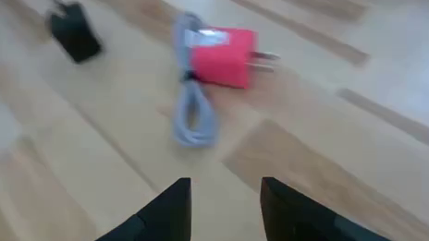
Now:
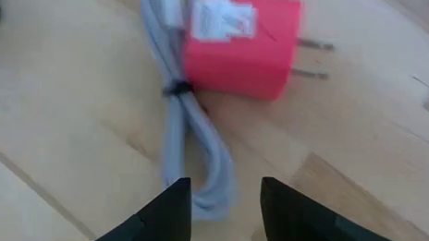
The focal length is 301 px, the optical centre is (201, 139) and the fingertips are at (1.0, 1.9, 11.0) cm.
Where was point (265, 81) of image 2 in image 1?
[235, 71]
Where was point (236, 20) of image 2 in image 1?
[218, 38]
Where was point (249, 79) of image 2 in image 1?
[226, 69]
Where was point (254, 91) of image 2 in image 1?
[231, 80]
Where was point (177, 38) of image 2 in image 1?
[189, 51]
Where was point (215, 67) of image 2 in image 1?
[208, 61]
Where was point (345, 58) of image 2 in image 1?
[287, 67]
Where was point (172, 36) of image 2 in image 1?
[187, 50]
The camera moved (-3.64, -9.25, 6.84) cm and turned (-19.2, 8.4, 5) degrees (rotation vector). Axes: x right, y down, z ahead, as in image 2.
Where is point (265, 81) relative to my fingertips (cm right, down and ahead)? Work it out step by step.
Match in image 1: (235, 71)
Lens distortion: small
Corrected for the turn = (235, 71) rotated by (19.2, -8.4, -5) degrees = (180, -49)
Disparity in y = -49 - 81 = -130 px
Pixels from centre = -49 - 139 = -188 px
Depth = (focal length × move down - pixels from centre × move ahead) / disparity = (301 × (-9.25) - (-188) × 6.84) / (-130) = (-2784.25 - (-1285.92)) / (-130) = -1498.33 / (-130) = 11.5 cm
Right of the camera = (x - centre x) × depth / focal length = (265 - 201) × 11.5 / 301 = 2.4 cm
Down from the camera = (y - centre y) × depth / focal length = (81 - 139) × 11.5 / 301 = -2.2 cm
Offset = (right, down, depth) - fingertips = (2.4, -2.2, 11.5) - (1.0, 1.9, 11.0) = (1.4, -4.1, 0.5) cm
Between the fingers? no
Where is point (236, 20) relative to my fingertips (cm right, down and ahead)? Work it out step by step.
Match in image 1: (218, 38)
Lens distortion: small
Corrected for the turn = (218, 38) rotated by (19.2, -8.4, -5) degrees = (157, -94)
Disparity in y = -94 - 20 = -114 px
Pixels from centre = -94 - 139 = -233 px
Depth = (focal length × move down - pixels from centre × move ahead) / disparity = (301 × (-9.25) - (-233) × 6.84) / (-114) = (-2784.25 - (-1593.72)) / (-114) = -1190.53 / (-114) = 10.4 cm
Right of the camera = (x - centre x) × depth / focal length = (236 - 201) × 10.4 / 301 = 1.2 cm
Down from the camera = (y - centre y) × depth / focal length = (20 - 139) × 10.4 / 301 = -4.1 cm
Offset = (right, down, depth) - fingertips = (1.2, -4.1, 10.4) - (1.0, 1.9, 11.0) = (0.2, -6.0, -0.6) cm
Between the fingers? no
